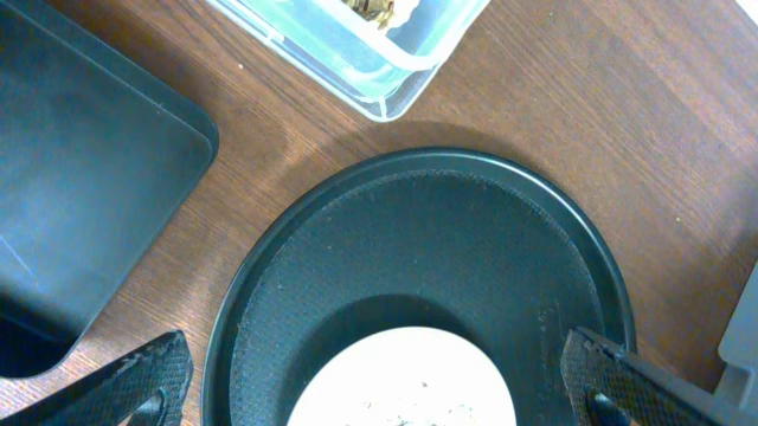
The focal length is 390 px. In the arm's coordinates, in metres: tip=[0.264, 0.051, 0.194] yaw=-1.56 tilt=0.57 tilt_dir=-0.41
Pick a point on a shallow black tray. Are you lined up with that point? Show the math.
Shallow black tray: at (435, 240)
Spot straight below the gripper: (309, 273)
Error right in the picture ≈ 0.102 m
Error up in the picture ≈ 0.025 m
Picture right, in the arm's axes = (cos(yaw), sin(yaw)) = (cos(-1.56), sin(-1.56)) = (0.011, -1.000)
Picture up, in the arm's axes = (-sin(yaw), cos(yaw)) = (1.000, 0.011)
Move = error right × picture right + error up × picture up = 0.102 × (0.011, -1.000) + 0.025 × (1.000, 0.011) = (0.026, -0.102) m
Goal = tip + move = (0.264, 0.051) + (0.026, -0.102) = (0.290, -0.051) m
Length of the move = √(0.026² + (-0.102)²) = 0.105 m
Lined up (within 0.02 m)? 0.105 ≥ 0.02, so no
